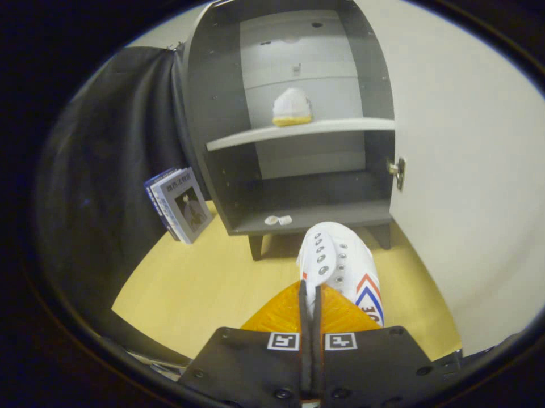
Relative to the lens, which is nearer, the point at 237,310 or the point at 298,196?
the point at 237,310

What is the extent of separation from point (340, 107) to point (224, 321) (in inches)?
27.20

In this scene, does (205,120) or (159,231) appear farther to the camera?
(159,231)

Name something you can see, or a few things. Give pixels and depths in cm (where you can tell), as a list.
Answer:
- open cabinet [212,113]: 32.2 cm
- white shoe [342,267]
- door [483,170]
- shelf [262,136]: 28.3 cm

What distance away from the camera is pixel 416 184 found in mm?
204

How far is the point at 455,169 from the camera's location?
0.117 m

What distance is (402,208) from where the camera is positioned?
256 millimetres

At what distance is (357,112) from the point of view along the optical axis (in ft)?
1.465

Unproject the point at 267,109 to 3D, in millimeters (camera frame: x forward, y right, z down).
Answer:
(502, -30, -329)

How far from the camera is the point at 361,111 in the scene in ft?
1.448

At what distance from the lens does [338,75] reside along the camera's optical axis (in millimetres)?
393

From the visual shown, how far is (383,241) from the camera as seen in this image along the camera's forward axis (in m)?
0.371

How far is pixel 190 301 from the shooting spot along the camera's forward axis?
374 millimetres

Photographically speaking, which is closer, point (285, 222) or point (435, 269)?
point (435, 269)

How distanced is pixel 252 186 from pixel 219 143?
22.7 centimetres

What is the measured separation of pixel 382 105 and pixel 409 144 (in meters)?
0.163

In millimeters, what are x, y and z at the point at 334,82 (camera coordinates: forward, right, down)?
(410, 152, -413)

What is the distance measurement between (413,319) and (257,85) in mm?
769
